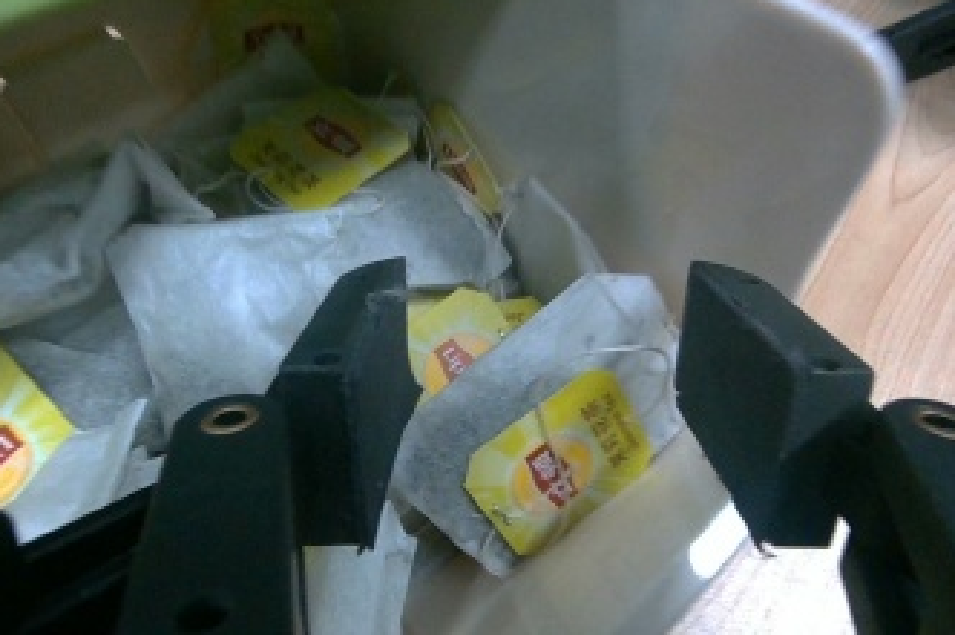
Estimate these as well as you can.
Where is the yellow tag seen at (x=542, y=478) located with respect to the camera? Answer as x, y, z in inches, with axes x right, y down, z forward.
(0.4, 1.2, 4.2)
